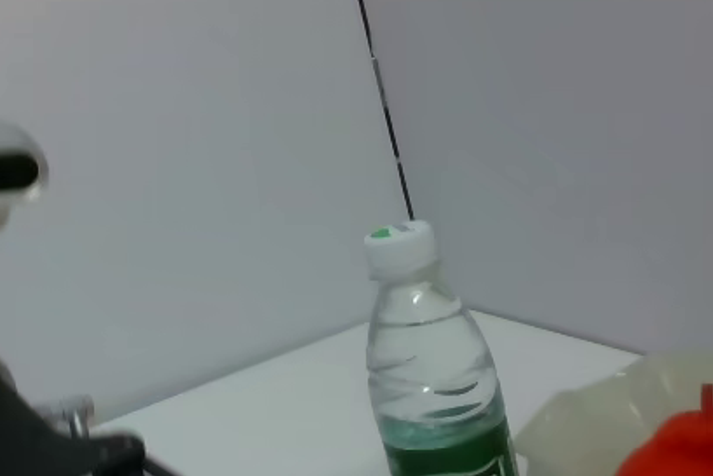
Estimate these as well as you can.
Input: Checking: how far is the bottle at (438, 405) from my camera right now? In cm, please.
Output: The depth is 48 cm.
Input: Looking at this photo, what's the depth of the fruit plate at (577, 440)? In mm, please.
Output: I'd say 546 mm.
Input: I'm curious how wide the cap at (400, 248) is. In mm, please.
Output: 31 mm, roughly.
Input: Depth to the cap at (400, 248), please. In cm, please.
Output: That's 47 cm.
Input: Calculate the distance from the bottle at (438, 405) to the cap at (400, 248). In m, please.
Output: I'd say 0.07 m.
